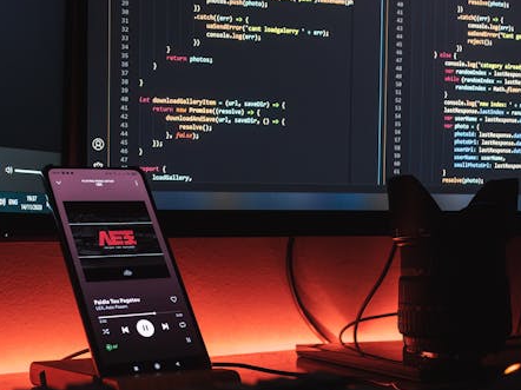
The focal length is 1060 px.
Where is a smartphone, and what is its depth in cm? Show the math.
Location: (124, 272)
Edges: (81, 169), (164, 371)
Size in the image = √((164 − 81)² + (371 − 169)²) = 218 px
Physical size ≈ 13.6 cm
Distance from the camera = focal length × physical size / size in the image = 1060 × 13.6 / 218 = 66.1 cm
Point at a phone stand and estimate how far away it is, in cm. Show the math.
Location: (127, 382)
Edges: (28, 375), (238, 382)
Size in the image = √((238 − 28)² + (382 − 375)²) = 210 px
Physical size ≈ 12.6 cm
Distance from the camera = focal length × physical size / size in the image = 1060 × 12.6 / 210 = 63.6 cm
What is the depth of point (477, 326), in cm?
69.2
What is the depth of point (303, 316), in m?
0.925
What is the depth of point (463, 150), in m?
0.813
